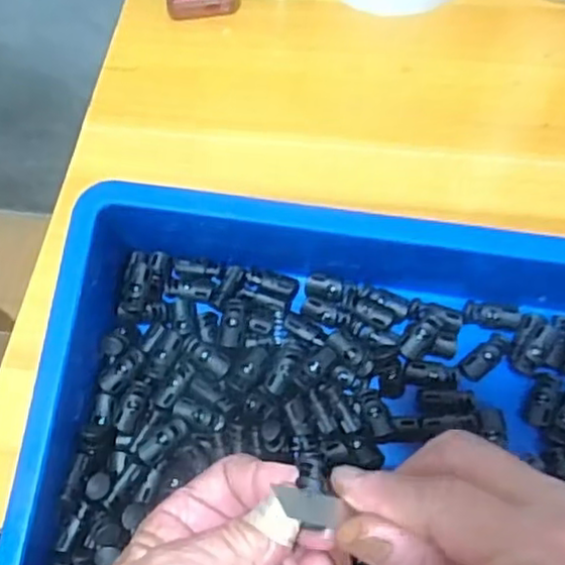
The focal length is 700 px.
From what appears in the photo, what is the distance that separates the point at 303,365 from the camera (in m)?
0.35

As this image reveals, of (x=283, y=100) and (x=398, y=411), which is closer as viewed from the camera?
(x=398, y=411)

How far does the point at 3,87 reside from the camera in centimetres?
91.1

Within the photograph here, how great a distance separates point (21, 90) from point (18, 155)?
12.0cm

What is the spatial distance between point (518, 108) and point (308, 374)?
32.2 cm

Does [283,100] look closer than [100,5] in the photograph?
Yes

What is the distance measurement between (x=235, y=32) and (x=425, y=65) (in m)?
0.16

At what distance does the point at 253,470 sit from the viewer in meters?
0.29

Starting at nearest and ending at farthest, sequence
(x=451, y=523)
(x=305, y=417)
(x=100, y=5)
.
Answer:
(x=451, y=523), (x=305, y=417), (x=100, y=5)

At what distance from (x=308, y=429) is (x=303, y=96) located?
32.1 centimetres

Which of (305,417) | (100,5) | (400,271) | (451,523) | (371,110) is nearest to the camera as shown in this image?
(451,523)

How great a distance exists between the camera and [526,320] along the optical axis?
0.38 m

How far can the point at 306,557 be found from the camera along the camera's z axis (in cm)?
26.3

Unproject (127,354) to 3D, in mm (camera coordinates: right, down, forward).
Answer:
(-81, 38, 357)

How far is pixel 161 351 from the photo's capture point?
1.185ft

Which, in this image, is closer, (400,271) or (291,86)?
(400,271)

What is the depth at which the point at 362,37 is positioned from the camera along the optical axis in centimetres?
60.6

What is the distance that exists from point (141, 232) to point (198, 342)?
0.219ft

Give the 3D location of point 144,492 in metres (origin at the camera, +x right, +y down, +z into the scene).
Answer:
(-0.068, 0.105, 0.334)

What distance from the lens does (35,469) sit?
0.30m

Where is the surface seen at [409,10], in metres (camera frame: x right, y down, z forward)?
(0.101, -0.222, 0.614)

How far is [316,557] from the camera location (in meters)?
0.26

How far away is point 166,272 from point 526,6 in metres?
0.41
